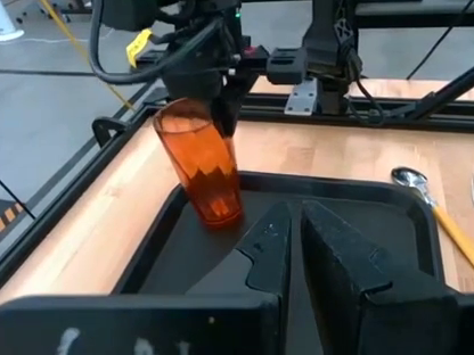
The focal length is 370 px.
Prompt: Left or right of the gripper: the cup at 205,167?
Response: Left.

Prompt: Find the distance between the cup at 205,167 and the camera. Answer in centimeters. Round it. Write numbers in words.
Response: Forty-three centimetres.

